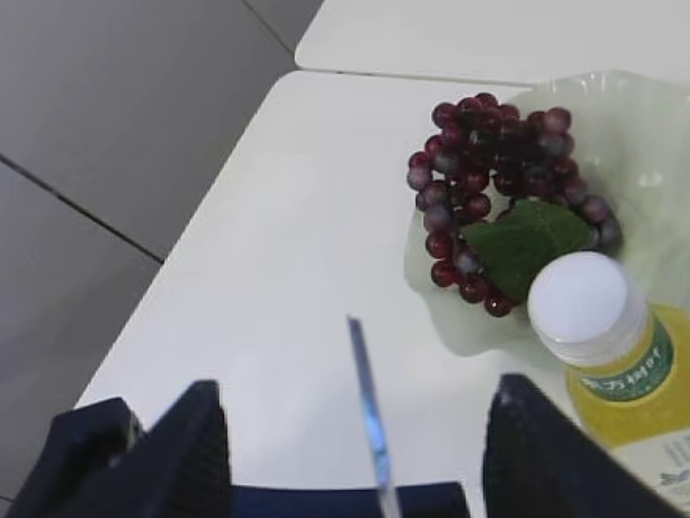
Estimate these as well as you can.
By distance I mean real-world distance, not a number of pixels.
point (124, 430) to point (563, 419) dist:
12 cm
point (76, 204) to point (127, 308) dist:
19 cm
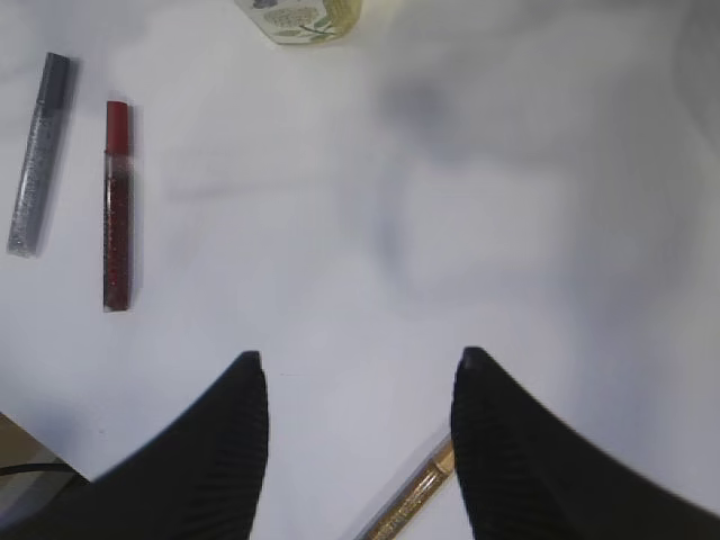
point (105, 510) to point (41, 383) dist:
36 cm
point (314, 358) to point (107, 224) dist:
15 cm
